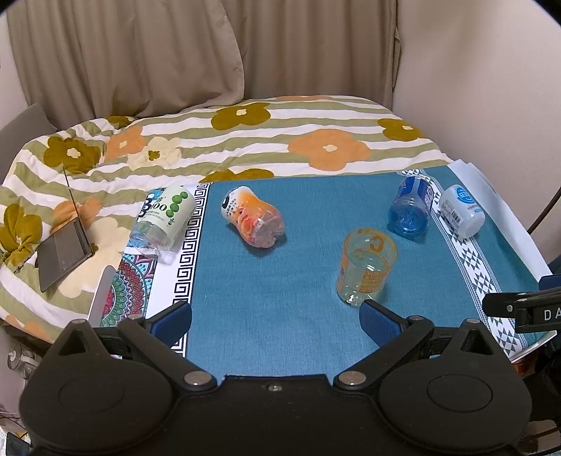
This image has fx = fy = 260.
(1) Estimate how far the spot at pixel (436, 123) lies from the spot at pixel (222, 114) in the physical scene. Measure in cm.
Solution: Roughly 102.6 cm
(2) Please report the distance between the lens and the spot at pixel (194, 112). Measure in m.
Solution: Roughly 1.111 m
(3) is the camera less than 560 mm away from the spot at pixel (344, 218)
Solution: Yep
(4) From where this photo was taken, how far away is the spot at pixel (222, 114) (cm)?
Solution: Roughly 107.5 cm
